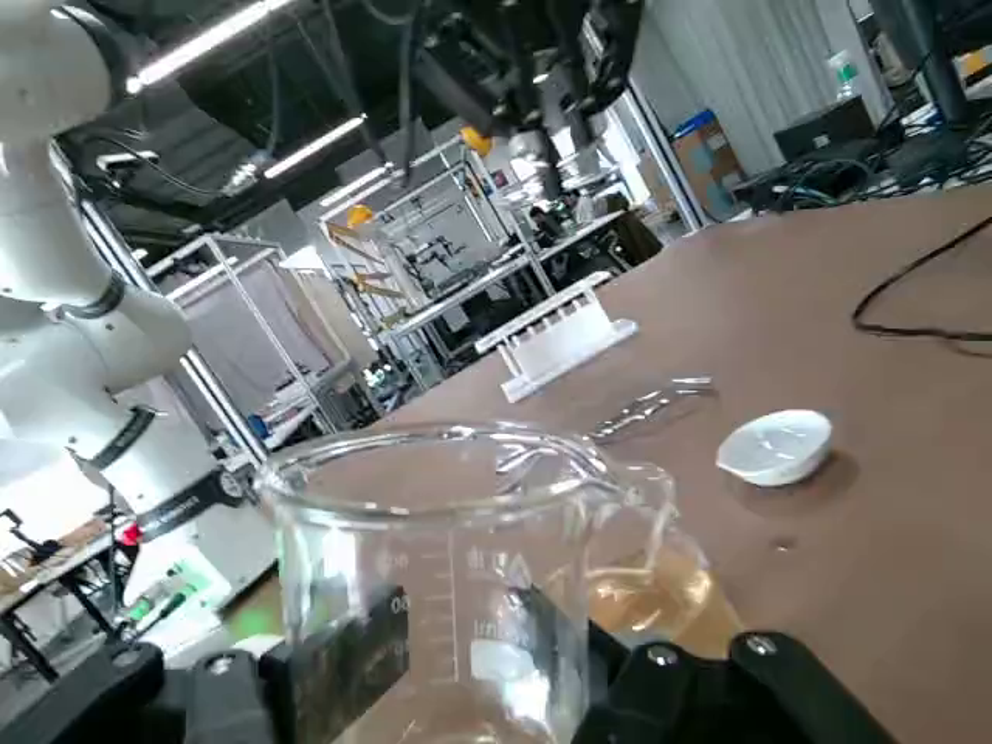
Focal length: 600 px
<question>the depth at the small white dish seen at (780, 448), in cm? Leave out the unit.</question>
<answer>36.9</answer>
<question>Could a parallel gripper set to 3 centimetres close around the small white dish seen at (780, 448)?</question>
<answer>Nope</answer>
